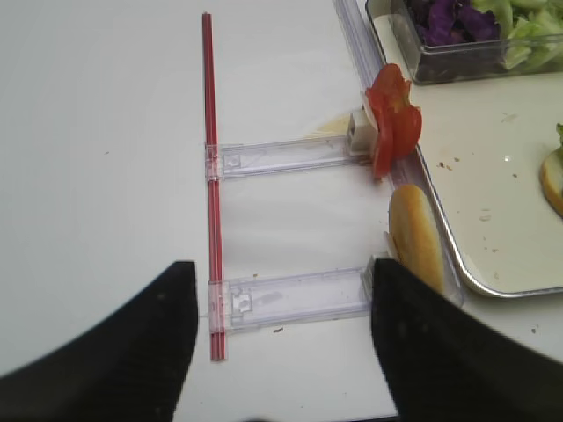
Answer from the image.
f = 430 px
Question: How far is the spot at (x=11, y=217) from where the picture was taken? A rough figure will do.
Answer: 38 centimeters

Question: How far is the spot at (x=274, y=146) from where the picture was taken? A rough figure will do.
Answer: 41 centimeters

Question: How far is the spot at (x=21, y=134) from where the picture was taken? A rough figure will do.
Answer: 43 centimeters

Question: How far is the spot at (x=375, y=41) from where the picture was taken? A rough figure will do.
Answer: 47 centimeters

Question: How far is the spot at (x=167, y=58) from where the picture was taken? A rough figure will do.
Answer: 48 centimeters

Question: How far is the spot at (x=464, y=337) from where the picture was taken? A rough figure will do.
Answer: 8 centimeters

